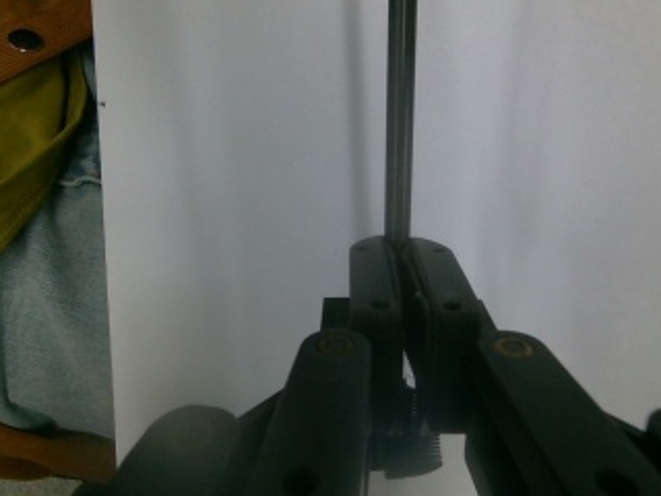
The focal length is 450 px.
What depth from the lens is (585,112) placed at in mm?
143

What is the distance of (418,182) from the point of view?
0.508 ft

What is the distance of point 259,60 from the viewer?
6.36 inches

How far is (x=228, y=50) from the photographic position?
16.3 centimetres

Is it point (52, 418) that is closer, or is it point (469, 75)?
point (469, 75)

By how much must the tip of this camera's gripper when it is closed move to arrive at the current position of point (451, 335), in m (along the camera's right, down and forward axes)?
(0.005, 0.006, -0.038)

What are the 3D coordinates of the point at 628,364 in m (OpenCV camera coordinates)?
(0.102, 0.040, 0.146)

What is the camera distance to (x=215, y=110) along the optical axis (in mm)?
166

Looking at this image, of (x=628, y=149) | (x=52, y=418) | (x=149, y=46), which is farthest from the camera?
(x=52, y=418)

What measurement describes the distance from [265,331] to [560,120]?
0.127 meters

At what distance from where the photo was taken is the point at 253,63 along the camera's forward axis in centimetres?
16.2

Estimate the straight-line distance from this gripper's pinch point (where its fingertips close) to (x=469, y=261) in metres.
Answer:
0.054

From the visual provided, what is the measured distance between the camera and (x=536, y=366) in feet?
0.205

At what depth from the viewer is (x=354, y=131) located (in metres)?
0.157

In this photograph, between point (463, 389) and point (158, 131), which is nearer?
point (463, 389)

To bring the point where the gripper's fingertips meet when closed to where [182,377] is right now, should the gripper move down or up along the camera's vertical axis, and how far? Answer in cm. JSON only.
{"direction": "down", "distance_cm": 4.2}

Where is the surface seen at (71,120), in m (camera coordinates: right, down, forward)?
(-0.141, -0.070, 0.252)

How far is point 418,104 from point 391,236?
6.9cm

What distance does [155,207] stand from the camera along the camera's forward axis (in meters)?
0.172

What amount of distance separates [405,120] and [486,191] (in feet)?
0.213

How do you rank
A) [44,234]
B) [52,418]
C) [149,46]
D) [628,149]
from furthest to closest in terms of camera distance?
[52,418]
[44,234]
[149,46]
[628,149]

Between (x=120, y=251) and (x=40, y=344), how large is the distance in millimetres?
113

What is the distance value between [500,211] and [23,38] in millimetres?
248

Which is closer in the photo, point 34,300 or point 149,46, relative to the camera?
point 149,46

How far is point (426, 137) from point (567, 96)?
1.89 inches

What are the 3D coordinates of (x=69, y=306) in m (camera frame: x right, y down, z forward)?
(-0.135, 0.031, 0.239)

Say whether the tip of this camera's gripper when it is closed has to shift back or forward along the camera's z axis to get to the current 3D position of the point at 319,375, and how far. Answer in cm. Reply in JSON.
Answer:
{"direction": "back", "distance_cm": 4.9}
